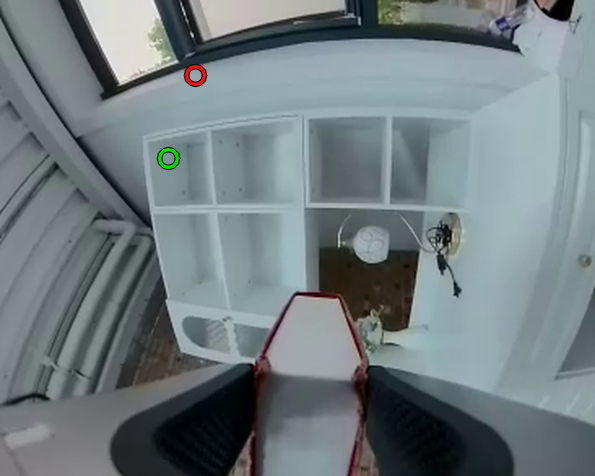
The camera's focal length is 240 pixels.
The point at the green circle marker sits 97.5 centimetres from the camera.
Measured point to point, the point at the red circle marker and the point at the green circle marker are 35.9 centimetres apart.
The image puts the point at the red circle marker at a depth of 86.8 centimetres.
